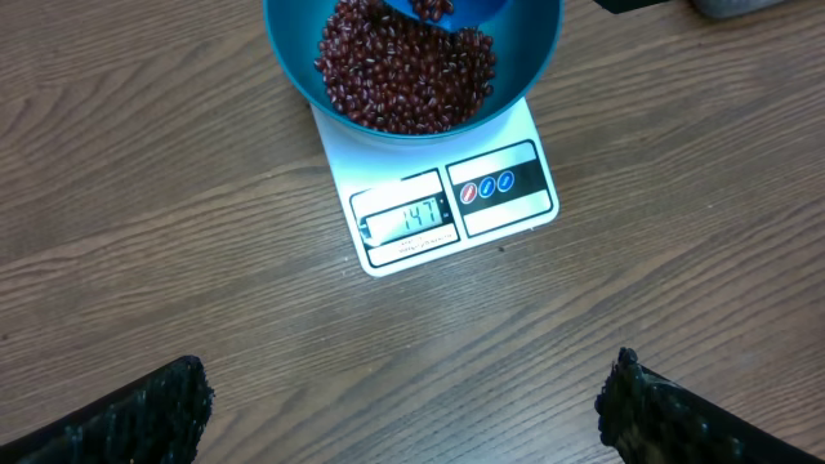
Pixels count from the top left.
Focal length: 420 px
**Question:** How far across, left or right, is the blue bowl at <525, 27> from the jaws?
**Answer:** Right: 2.9 in.

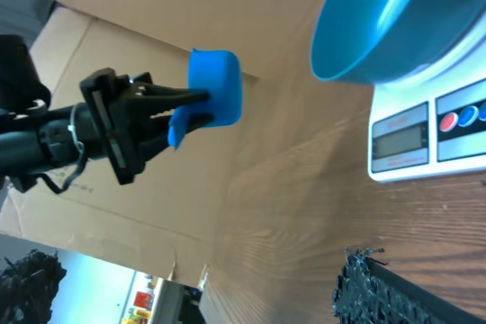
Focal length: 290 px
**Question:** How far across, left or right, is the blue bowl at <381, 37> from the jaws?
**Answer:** Right: 4.9 in.

